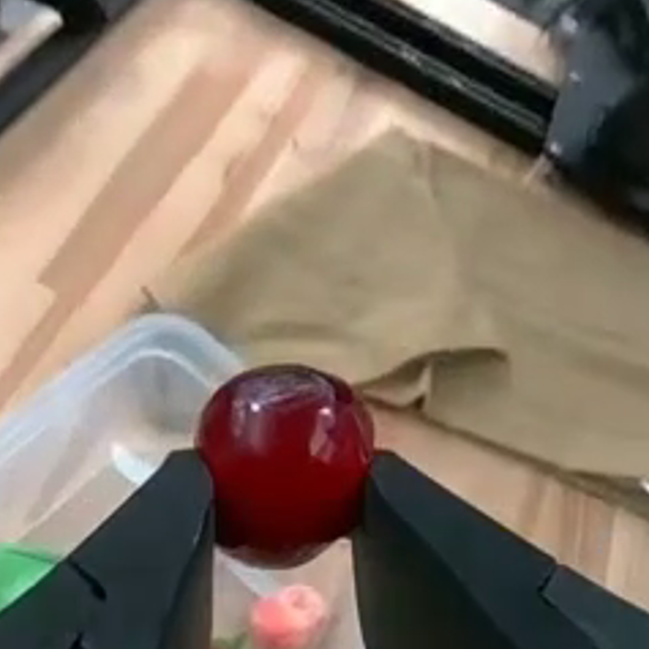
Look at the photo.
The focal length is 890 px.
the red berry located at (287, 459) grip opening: 1.8 cm
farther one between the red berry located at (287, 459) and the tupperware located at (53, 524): the tupperware
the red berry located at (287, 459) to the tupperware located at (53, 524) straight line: 31.0 cm
